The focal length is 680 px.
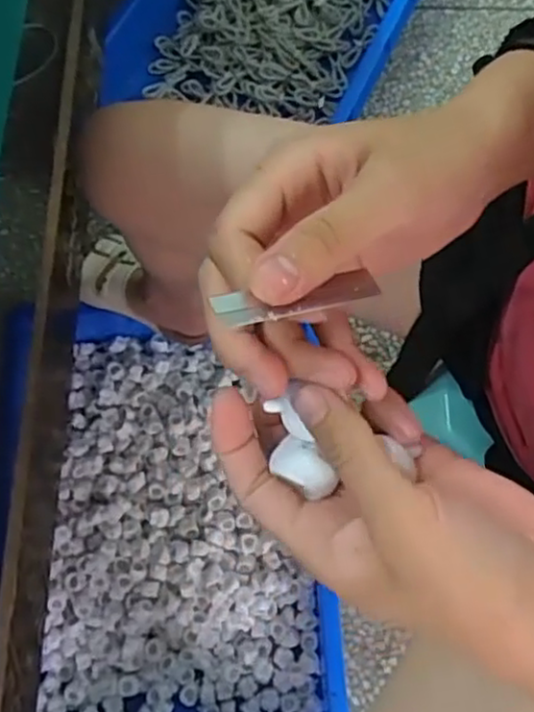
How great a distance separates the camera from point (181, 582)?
2.846 ft

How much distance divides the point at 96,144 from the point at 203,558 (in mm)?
553

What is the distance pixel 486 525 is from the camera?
0.704 ft

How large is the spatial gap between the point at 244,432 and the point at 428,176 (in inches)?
4.38

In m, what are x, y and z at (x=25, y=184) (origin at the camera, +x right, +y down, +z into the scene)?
(-0.380, -0.270, 1.075)

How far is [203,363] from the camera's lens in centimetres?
96.0

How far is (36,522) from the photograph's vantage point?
92.1cm

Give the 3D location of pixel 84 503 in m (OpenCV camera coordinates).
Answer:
(-0.238, 0.191, 0.925)

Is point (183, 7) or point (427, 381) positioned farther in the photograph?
point (183, 7)

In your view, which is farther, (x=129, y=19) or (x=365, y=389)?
(x=129, y=19)

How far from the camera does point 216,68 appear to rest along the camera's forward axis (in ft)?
3.54

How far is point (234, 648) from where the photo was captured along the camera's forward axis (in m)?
0.89

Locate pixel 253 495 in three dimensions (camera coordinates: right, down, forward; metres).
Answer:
(-0.005, 0.050, 0.250)

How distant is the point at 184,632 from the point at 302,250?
762 mm

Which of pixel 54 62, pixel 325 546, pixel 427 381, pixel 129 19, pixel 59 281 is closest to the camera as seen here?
pixel 325 546

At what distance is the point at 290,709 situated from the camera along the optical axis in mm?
877

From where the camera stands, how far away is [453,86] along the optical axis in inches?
42.70

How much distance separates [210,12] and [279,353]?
1012 millimetres

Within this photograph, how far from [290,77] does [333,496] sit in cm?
95.8

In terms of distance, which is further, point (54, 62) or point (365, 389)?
point (54, 62)

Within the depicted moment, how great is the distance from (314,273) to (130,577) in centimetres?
76.5

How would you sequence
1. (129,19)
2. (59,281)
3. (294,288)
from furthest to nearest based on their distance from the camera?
(129,19) → (59,281) → (294,288)

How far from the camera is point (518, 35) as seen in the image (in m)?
0.28
